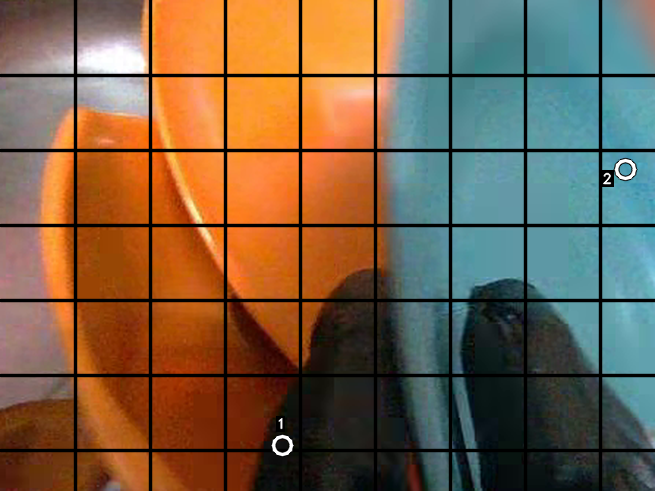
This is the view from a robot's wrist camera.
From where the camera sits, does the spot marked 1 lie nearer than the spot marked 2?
yes
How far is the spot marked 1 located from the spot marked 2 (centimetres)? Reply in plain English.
Straight line: 16.5cm.
